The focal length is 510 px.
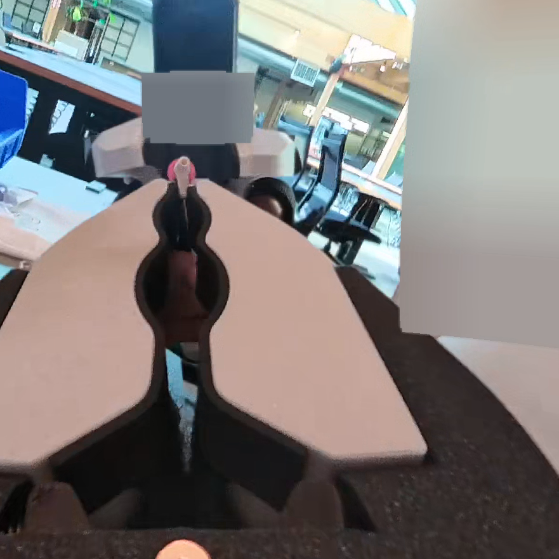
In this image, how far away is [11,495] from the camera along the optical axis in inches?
2.31

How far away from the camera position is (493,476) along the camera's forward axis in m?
0.071

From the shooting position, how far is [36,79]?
1.510 meters

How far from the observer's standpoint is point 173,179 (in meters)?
0.119

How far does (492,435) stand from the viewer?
75 mm
